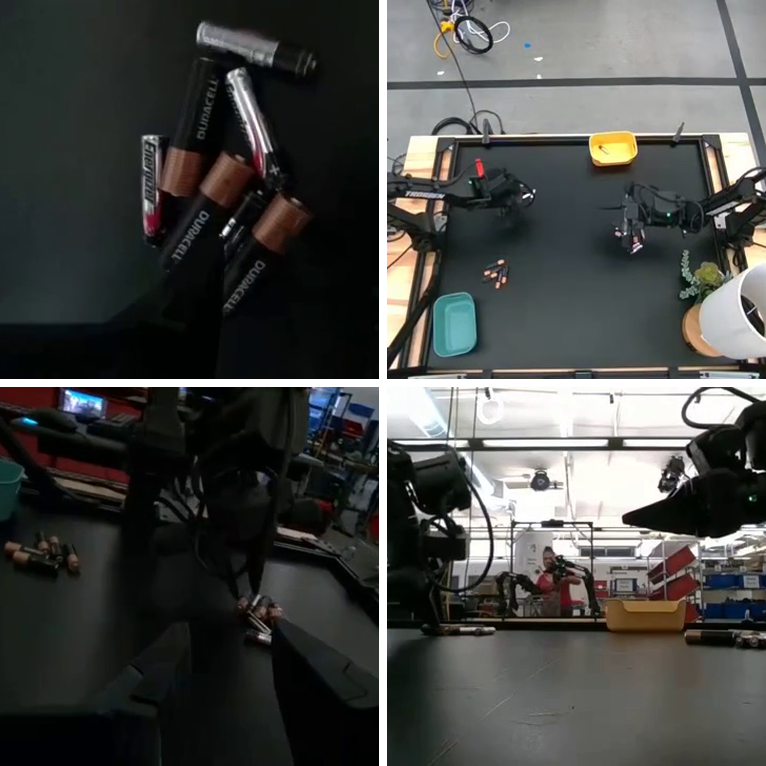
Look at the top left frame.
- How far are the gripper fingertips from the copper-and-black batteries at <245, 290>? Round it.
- 2 cm
